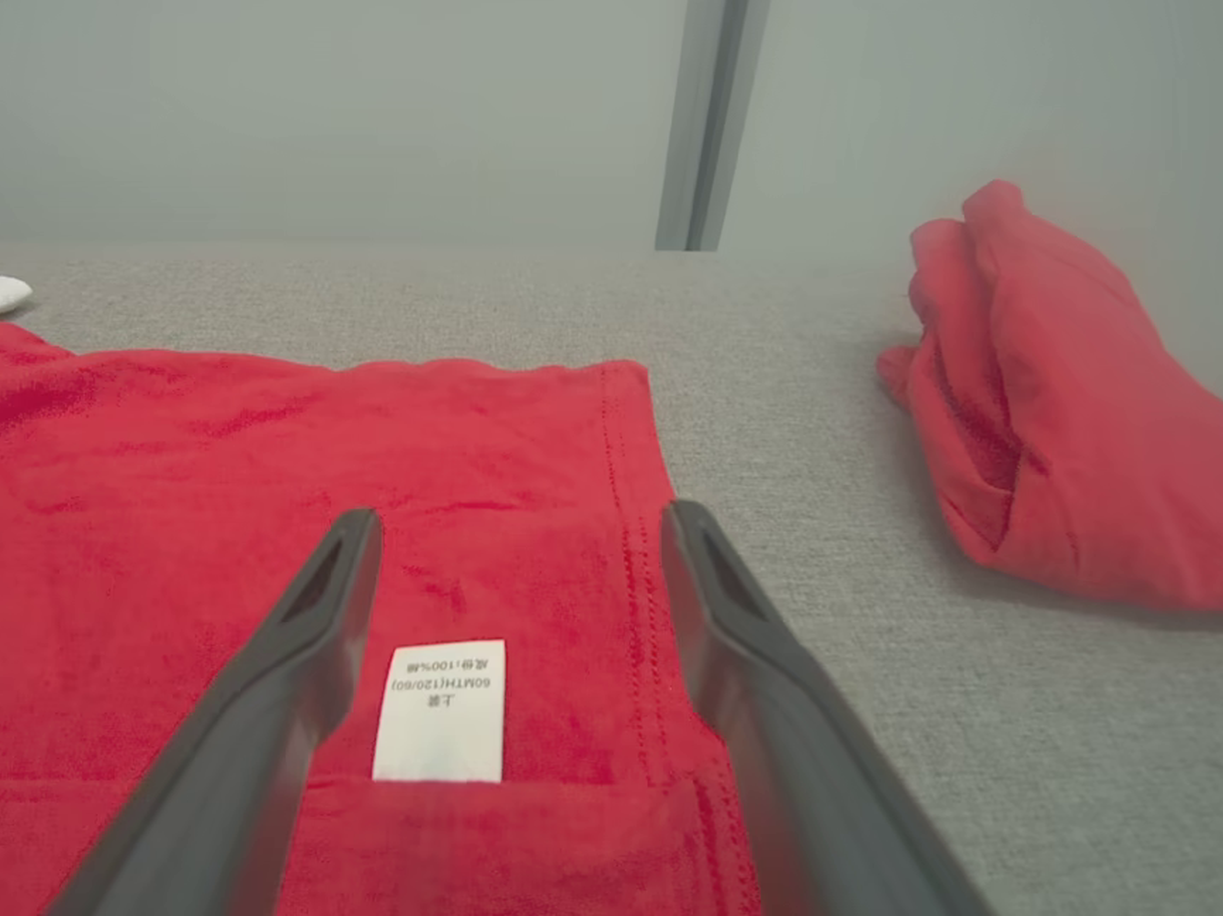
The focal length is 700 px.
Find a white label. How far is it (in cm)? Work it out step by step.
Position in the image: (443, 710)
Edge pixels: (438, 780), (440, 643)
Apparent span = √((440 − 438)² + (780 − 643)²) = 137 px
Physical span ≈ 3.0 cm
Depth = focal length × physical span / apparent span = 700 × 3.0 / 137 = 15.3 cm
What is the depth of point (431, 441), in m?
0.226
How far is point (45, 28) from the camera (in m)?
0.561
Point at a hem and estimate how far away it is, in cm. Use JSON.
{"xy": [629, 436], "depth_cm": 22.9}
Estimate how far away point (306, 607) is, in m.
0.089
